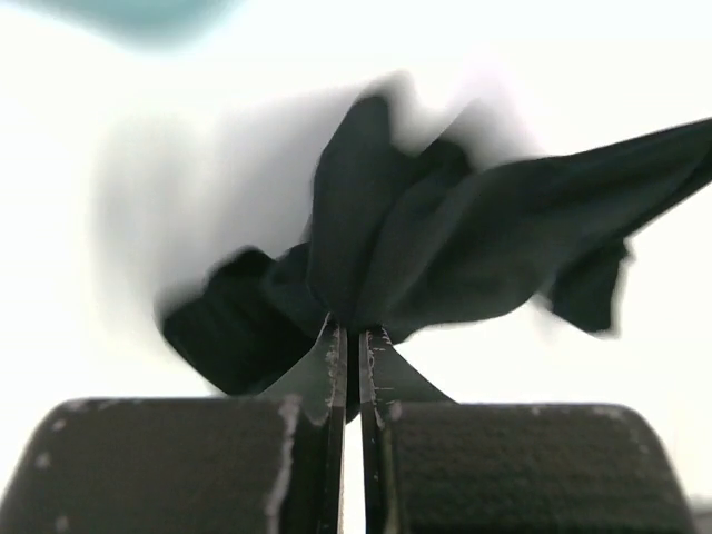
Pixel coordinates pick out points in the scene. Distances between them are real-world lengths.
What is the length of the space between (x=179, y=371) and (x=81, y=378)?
0.065 metres

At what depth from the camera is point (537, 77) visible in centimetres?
47.8

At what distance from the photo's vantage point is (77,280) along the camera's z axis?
0.309 metres

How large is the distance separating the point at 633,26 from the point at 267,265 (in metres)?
0.548

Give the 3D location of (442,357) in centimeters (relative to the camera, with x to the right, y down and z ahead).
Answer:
(7.8, 8.6, 40.9)

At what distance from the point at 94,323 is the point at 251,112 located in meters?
0.204

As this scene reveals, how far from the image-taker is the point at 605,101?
0.517 meters

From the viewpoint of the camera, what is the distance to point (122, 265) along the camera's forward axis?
0.320 metres

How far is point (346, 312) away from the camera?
143 millimetres

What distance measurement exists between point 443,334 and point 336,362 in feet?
1.055

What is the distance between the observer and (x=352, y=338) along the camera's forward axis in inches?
4.70

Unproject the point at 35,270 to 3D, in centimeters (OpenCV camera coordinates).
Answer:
(-22.7, 0.4, 30.0)

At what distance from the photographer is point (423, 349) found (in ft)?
1.321

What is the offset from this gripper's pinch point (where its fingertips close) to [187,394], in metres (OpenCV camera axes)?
(-0.132, 0.082, 0.184)

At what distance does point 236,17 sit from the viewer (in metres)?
0.357

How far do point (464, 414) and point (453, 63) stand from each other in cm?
46.4

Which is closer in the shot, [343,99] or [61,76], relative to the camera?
[61,76]

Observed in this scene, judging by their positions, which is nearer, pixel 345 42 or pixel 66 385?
pixel 66 385

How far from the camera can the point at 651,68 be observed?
54.8cm

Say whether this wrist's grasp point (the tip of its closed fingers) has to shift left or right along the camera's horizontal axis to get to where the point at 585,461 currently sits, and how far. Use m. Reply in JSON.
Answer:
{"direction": "right", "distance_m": 0.018}

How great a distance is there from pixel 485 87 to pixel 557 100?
0.102 meters

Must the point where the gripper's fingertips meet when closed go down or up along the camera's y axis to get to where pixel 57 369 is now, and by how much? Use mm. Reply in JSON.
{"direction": "down", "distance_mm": 56}

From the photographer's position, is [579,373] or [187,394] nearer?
[187,394]

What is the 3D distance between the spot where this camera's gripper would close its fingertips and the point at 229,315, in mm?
195

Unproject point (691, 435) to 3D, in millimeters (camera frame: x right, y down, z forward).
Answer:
(427, 219, 551)
